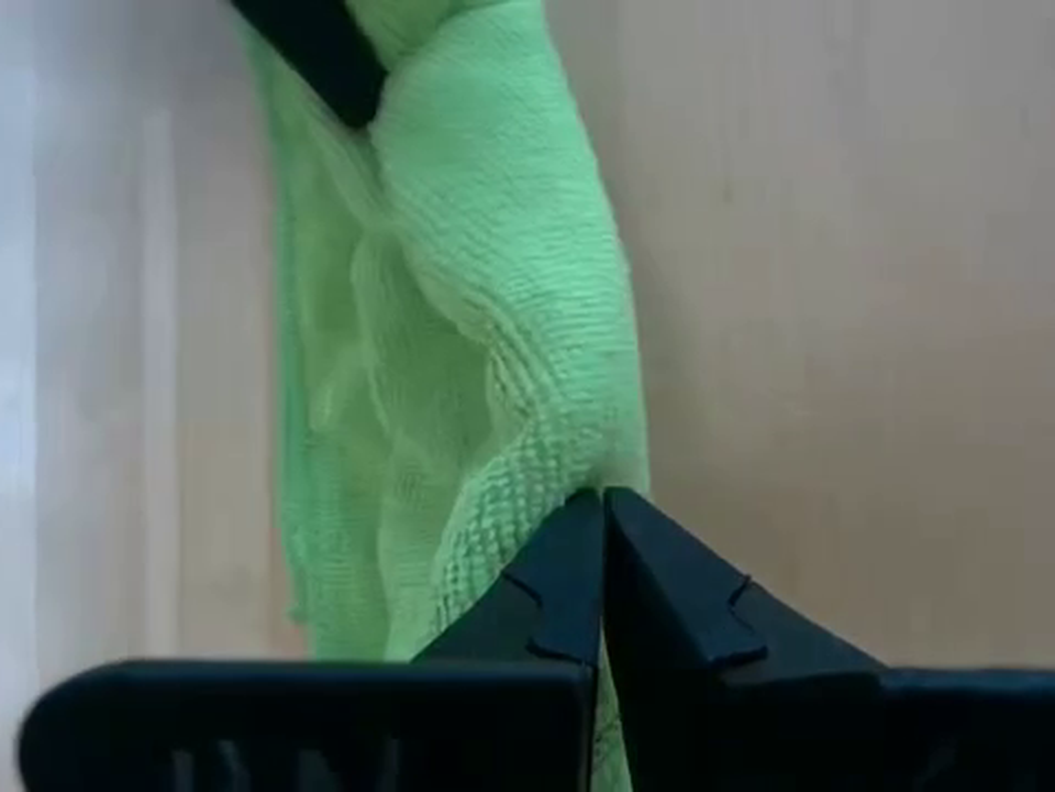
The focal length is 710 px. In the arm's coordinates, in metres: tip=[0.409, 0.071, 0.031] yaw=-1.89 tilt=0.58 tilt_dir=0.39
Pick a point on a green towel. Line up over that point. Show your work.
Green towel: at (456, 265)
Where the gripper would land: (661, 510)
Offset right in the image: about -0.028 m
Offset up in the image: about 0.046 m
Image right, in the arm's axes = (cos(yaw), sin(yaw)) = (cos(-1.89), sin(-1.89)) = (-0.314, -0.949)
Image up, in the arm's axes = (-sin(yaw), cos(yaw)) = (0.949, -0.314)
Move = offset right * image right + offset up * image up = -0.028 * (-0.314, -0.949) + 0.046 * (0.949, -0.314) = (0.052, 0.012) m
Target = tip + move = (0.409, 0.071) + (0.052, 0.012) = (0.461, 0.083) m
Length of the move = sqrt(0.052^2 + 0.012^2) = 0.053 m
Lined up before moving (within 0.02 m)? 0.053 >= 0.02, so no
